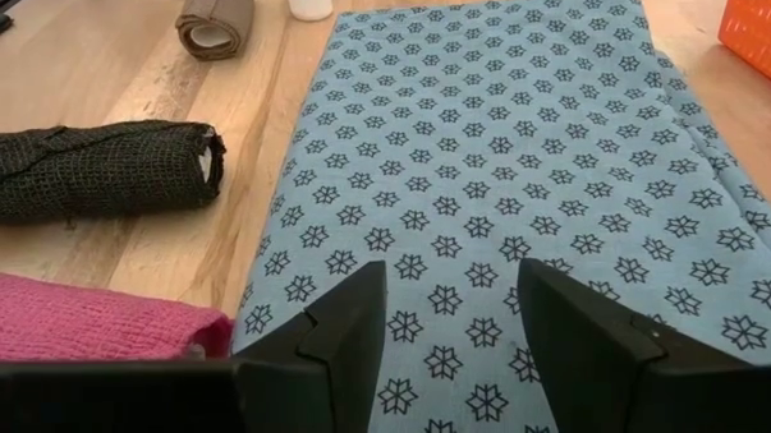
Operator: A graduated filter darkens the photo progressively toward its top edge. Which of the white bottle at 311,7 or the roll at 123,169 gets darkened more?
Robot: the white bottle
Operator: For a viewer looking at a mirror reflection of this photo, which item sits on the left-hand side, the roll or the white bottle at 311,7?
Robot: the white bottle
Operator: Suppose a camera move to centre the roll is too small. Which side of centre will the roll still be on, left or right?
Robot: left
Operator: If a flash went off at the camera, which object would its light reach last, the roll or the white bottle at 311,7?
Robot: the white bottle
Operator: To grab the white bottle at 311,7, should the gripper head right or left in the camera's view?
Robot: left
